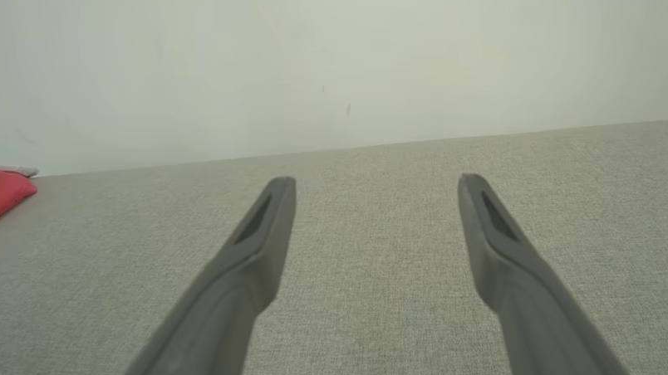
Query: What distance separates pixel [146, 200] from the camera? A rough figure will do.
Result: 17 inches
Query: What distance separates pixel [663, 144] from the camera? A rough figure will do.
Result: 14 inches
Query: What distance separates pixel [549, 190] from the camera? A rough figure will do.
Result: 12 inches
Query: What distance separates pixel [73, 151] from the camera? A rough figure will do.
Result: 30 inches
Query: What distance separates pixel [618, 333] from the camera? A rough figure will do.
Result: 8 inches
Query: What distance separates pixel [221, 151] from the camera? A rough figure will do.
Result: 28 inches
